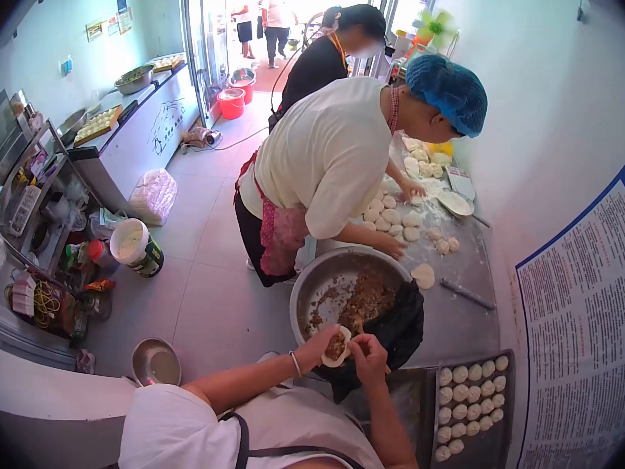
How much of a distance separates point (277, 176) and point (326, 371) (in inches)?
20.36

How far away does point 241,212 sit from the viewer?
824mm

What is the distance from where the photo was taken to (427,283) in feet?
2.701

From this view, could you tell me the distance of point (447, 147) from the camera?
44.12 inches

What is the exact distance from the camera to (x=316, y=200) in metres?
0.590

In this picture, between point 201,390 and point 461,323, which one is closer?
point 201,390

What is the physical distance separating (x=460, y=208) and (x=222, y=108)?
2360mm

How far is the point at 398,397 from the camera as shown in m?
0.753

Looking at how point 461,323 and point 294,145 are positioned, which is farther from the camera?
point 461,323

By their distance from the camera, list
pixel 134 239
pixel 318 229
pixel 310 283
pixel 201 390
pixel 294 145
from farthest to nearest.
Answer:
pixel 134 239 > pixel 310 283 > pixel 318 229 > pixel 294 145 > pixel 201 390

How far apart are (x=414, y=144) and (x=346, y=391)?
4.033 feet

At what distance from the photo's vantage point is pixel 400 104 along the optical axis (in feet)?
1.472

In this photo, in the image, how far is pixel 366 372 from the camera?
0.414 m

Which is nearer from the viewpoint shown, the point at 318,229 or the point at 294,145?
the point at 294,145

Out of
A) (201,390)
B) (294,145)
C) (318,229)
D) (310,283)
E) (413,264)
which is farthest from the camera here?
(413,264)

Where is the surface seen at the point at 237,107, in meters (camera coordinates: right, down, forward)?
(-0.806, -1.340, 2.232)

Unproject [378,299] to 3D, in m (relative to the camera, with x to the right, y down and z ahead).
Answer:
(0.206, 0.206, 0.727)

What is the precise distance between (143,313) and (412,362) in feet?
5.286

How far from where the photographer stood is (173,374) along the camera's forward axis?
1.066 meters

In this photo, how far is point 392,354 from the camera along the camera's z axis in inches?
22.83

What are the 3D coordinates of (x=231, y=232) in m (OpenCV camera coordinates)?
(-0.591, -0.014, 1.700)

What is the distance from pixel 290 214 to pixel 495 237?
0.911 metres

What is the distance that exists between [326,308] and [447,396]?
50.1 cm
